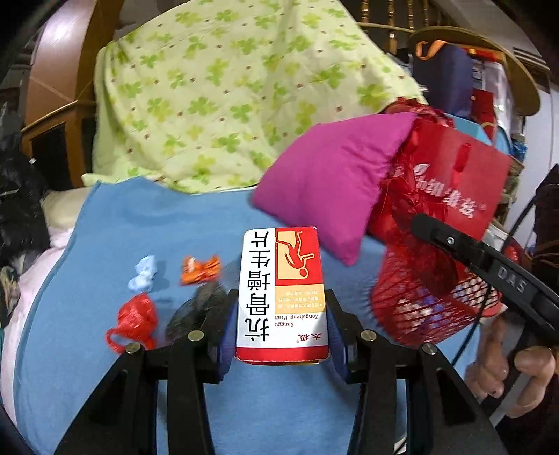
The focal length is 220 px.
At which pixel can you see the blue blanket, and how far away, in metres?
(146, 224), 0.493 metres

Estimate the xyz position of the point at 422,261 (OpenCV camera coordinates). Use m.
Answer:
(0.116, 0.018, 0.146)

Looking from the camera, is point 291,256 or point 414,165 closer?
point 291,256

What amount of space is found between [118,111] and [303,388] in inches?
42.17

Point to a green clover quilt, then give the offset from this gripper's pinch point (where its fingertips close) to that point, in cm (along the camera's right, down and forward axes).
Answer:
(227, 91), offset (-23.8, -72.3, 67.0)

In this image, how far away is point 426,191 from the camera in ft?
1.265

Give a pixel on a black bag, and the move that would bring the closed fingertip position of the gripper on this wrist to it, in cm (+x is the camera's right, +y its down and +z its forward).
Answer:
[196,308], offset (-11.0, 5.6, 13.0)

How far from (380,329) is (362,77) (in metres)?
0.774

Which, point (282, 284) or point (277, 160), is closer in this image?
point (282, 284)

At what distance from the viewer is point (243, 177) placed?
2.831 feet

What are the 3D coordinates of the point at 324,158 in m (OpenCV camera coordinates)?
(0.101, -0.185, 0.451)

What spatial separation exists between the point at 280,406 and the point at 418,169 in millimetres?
519

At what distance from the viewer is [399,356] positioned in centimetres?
6.8

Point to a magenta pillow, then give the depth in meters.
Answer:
[332,174], 0.423 meters

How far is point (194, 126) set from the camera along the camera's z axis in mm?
805

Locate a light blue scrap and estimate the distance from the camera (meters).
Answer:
(142,275), 0.308 meters

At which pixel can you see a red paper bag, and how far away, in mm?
(454, 182), 328 mm

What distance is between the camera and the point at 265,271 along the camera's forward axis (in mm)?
125

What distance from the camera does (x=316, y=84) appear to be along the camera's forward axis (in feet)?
2.097

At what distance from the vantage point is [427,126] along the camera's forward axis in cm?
36.0

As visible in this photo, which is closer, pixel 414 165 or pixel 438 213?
pixel 438 213

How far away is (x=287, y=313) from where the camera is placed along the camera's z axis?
0.359 feet

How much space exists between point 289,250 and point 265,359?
6.5 centimetres
